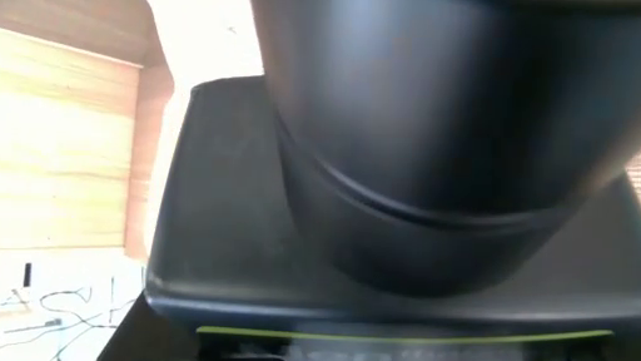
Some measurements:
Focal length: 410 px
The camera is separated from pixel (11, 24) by 59 cm.
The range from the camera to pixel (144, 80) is 73 cm.
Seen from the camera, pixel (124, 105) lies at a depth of 71 cm.
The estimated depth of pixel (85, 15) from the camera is 65 cm.
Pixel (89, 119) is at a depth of 67 cm.
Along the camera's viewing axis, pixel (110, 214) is 70 cm out.
